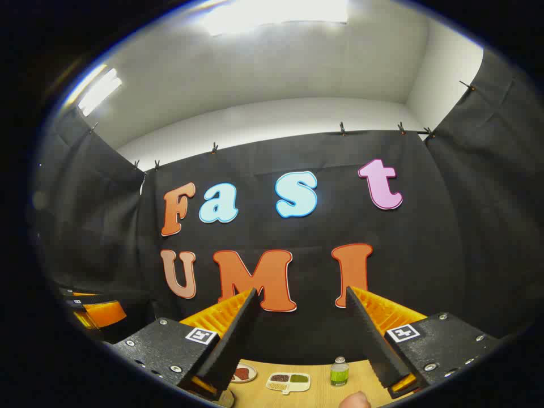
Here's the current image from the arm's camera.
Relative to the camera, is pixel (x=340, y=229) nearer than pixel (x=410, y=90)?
yes
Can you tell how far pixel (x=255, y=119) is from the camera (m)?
1.83 metres
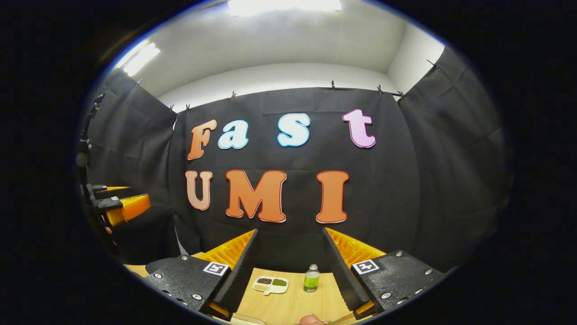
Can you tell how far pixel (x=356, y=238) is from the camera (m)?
0.60 metres
